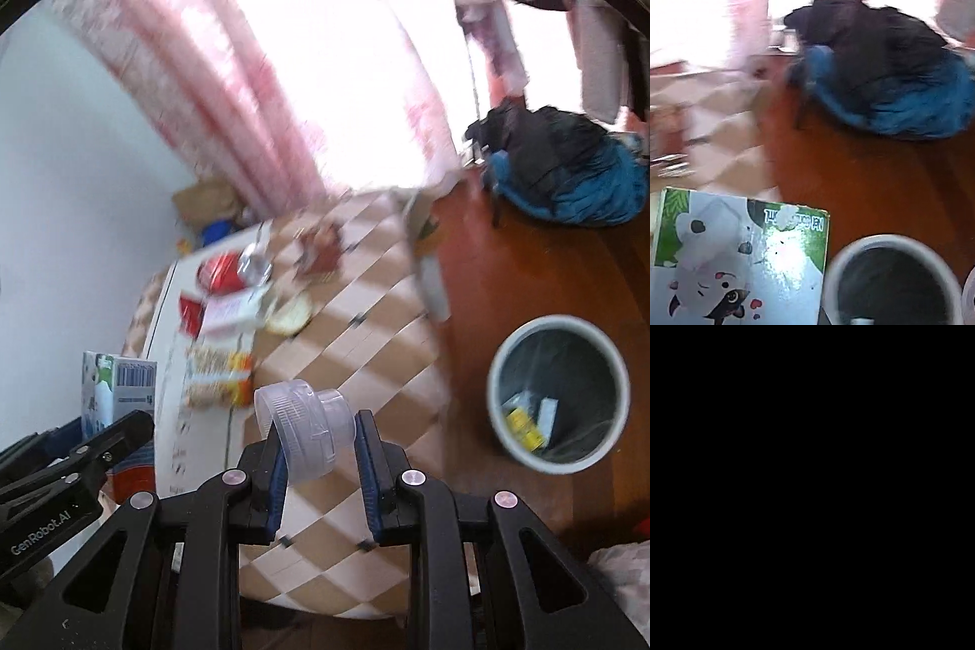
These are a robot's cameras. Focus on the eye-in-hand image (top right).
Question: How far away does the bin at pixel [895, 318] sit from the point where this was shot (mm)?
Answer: 679

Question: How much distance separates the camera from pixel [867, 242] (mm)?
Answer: 591

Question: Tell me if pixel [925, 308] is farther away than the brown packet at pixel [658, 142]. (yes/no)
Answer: Yes

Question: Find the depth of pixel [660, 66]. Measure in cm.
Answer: 113.4

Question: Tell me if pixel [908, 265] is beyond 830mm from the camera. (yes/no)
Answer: No

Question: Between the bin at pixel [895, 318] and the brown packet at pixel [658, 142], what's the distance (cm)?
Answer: 55.0

